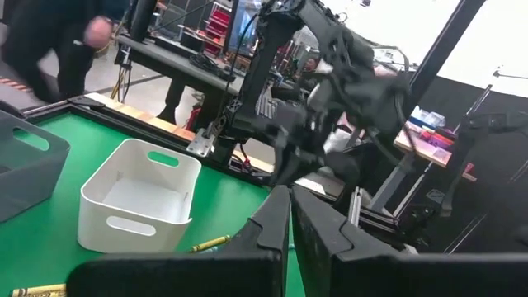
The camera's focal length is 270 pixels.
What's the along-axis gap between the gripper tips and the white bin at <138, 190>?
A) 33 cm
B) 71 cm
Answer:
A
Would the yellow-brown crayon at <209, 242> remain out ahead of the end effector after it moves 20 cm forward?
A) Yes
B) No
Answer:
A
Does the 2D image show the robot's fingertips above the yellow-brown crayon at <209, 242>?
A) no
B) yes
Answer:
B
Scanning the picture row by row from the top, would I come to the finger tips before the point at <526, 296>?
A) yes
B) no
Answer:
A
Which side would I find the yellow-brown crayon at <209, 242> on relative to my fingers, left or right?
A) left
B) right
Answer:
A
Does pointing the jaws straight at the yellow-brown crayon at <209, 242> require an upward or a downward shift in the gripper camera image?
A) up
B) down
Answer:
B
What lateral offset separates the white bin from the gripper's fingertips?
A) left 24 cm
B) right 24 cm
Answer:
A
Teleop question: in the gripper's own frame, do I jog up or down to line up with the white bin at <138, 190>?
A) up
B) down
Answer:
B
